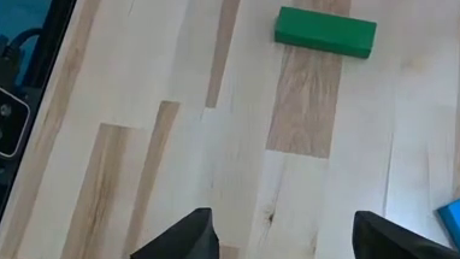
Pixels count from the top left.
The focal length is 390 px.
> If air were blown at the green bar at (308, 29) from the photo's middle outward, which way would the green bar be pushed, left or right?
right
> To get the green bar out of the picture by the longest sideways route, do I slide it right or left?
left
